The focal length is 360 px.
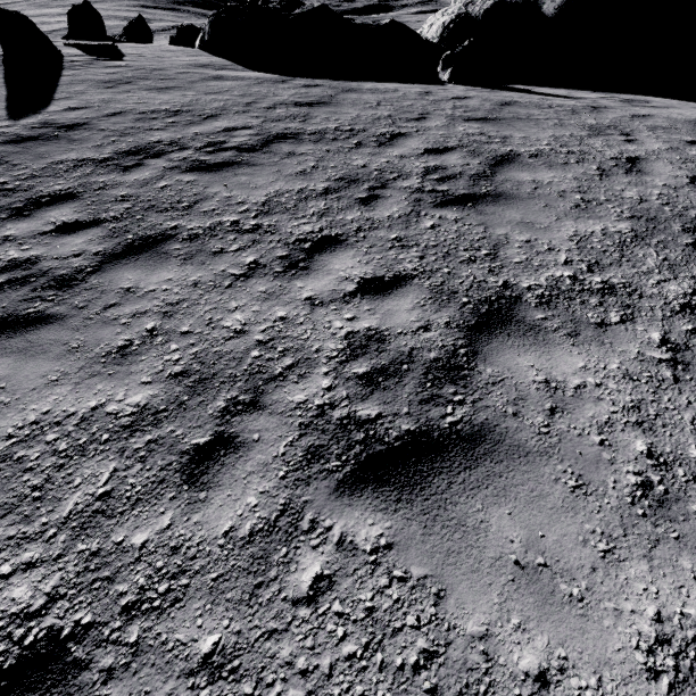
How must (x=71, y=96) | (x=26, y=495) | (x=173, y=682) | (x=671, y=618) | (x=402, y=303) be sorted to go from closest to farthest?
(x=173, y=682) → (x=671, y=618) → (x=26, y=495) → (x=402, y=303) → (x=71, y=96)

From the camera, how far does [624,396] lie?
2851mm

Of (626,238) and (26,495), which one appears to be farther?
(626,238)

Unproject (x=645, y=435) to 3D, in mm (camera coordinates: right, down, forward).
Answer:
(2125, 619, 2618)

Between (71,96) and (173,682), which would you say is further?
(71,96)

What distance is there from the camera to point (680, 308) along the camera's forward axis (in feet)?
11.7

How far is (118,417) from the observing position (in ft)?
9.05

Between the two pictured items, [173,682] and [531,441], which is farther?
[531,441]

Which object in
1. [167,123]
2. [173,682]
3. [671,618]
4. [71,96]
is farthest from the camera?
[71,96]

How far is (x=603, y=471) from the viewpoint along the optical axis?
2435 millimetres

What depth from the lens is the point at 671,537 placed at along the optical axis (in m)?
2.16

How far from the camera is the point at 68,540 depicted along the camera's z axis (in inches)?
86.0

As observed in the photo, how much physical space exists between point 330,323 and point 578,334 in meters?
2.27

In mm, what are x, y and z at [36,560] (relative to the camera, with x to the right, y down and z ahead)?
(-1802, 1226, 2118)

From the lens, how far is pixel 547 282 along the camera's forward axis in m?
3.86

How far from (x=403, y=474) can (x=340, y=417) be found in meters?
0.61

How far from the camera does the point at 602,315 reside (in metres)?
3.50

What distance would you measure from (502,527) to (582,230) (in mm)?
4056

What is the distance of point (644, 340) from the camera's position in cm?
327

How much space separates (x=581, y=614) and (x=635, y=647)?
9.6 inches

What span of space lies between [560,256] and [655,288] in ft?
3.15

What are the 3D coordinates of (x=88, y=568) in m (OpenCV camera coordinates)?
(-1.48, 1.25, 2.09)

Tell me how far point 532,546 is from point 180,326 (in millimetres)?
3252
